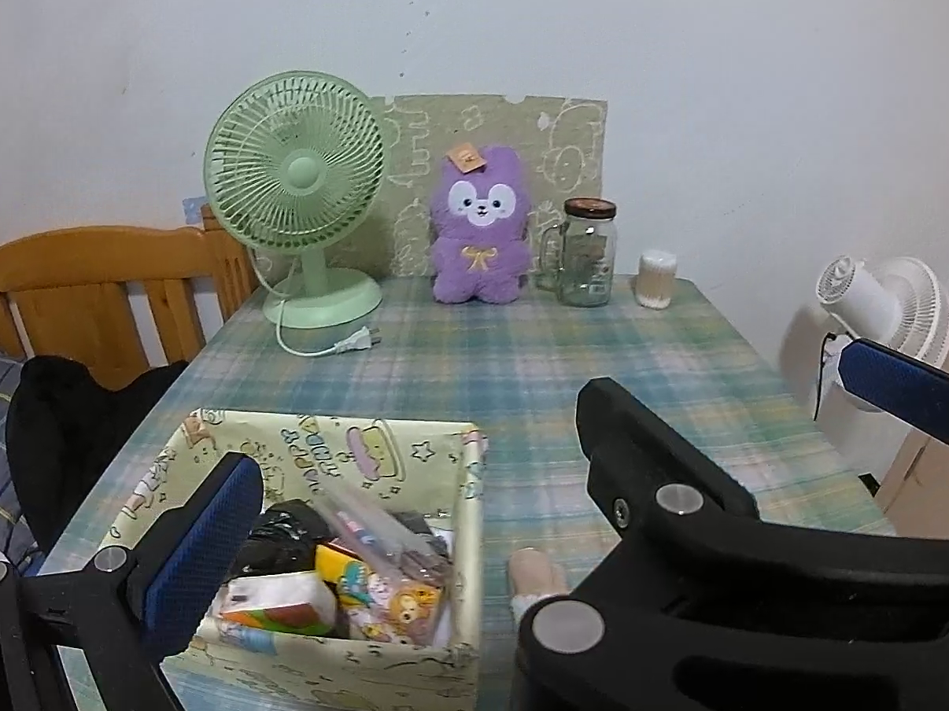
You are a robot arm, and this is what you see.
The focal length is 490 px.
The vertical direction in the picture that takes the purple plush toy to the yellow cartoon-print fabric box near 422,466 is down.
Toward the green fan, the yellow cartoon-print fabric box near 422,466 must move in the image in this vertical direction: up.
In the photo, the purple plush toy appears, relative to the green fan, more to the right.
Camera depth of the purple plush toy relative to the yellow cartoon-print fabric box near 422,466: farther.
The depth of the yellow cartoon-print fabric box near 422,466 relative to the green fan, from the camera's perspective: closer.
